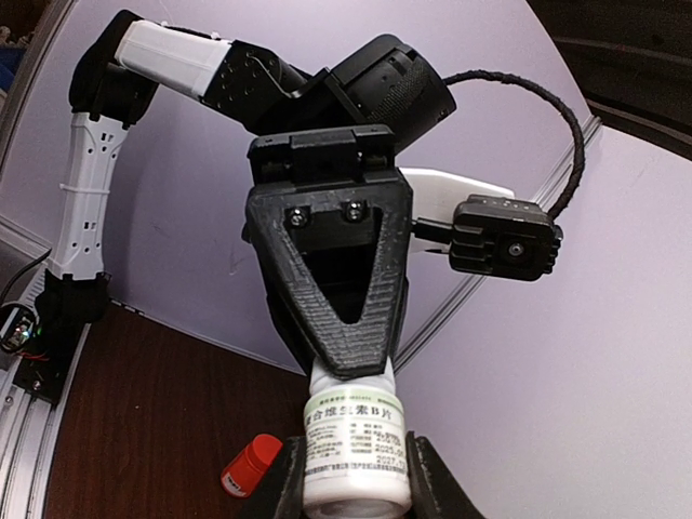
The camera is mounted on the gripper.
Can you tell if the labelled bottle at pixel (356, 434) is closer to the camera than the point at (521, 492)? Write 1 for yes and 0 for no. 1
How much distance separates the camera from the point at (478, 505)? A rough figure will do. around 0.61 m
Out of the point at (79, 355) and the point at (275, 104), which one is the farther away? the point at (79, 355)
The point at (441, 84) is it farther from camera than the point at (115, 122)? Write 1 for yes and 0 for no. 0
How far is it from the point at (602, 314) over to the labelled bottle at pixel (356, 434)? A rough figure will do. around 0.73 m
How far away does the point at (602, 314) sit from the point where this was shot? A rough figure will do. around 0.61 m
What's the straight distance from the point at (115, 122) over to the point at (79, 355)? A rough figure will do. around 0.34 m
